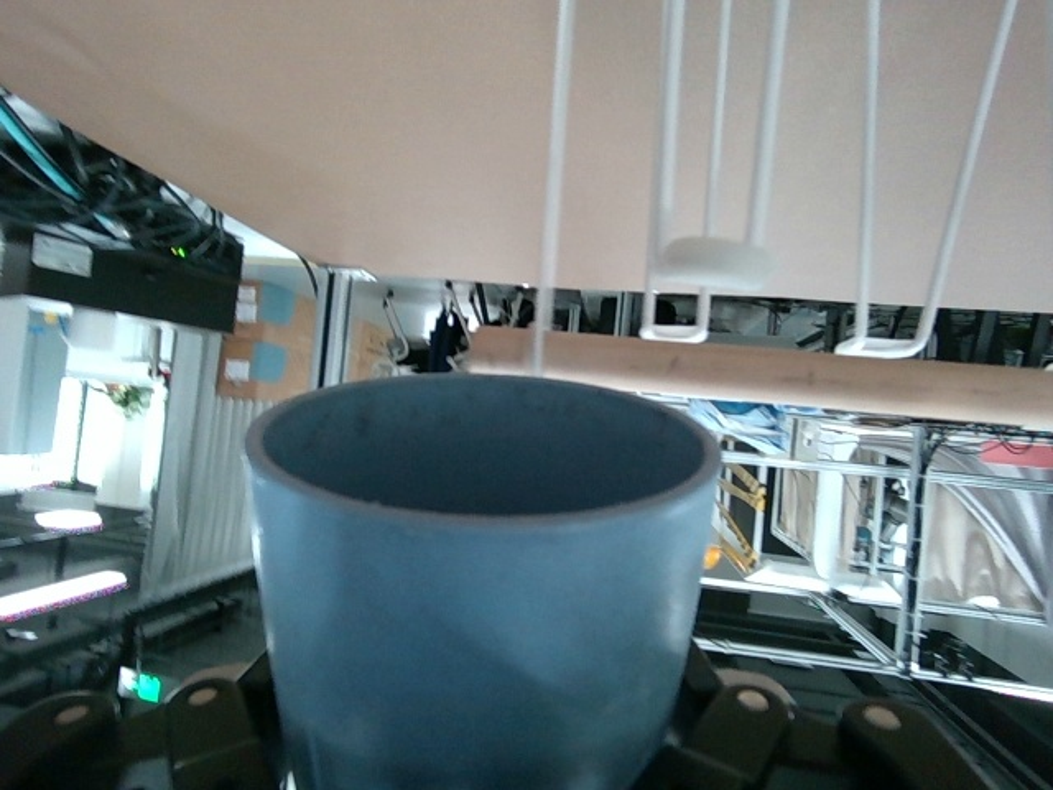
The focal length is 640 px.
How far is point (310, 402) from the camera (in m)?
0.12
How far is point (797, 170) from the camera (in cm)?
43.4
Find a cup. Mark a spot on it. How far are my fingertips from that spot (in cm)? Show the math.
Where the fingertips would meet: at (491, 643), depth ≈ 16.4 cm
Cup: at (481, 543), depth ≈ 7.8 cm
Ahead = object depth - fingertip depth = 7.8 - 16.4 = -8.6 cm
Right of the fingertips ≈ 0.4 cm
Down from the fingertips ≈ -4.5 cm
Total distance = sqrt(ahead^2 + right^2 + down^2) = sqrt((-8.6)^2 + 0.4^2 + (-4.5)^2) = 9.7 cm
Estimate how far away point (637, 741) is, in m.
0.10
